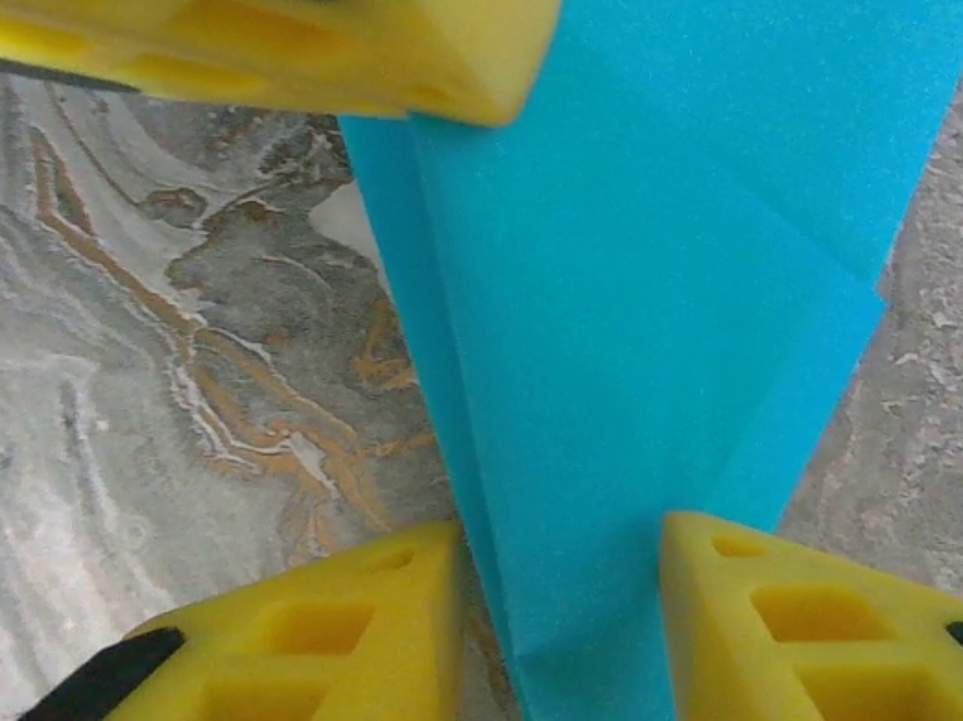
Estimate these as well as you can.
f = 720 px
As viewed from the wrist camera, by how much is the paper at x=666, y=260 above or below the gripper's line? Roughly is fine.
Looks like 32mm up.
Which way must you shift to be aligned with the paper at x=666, y=260: left or right?
right
tcp to the paper at x=666, y=260 along the approach axis, how far
Roughly is fine.
22mm or so.
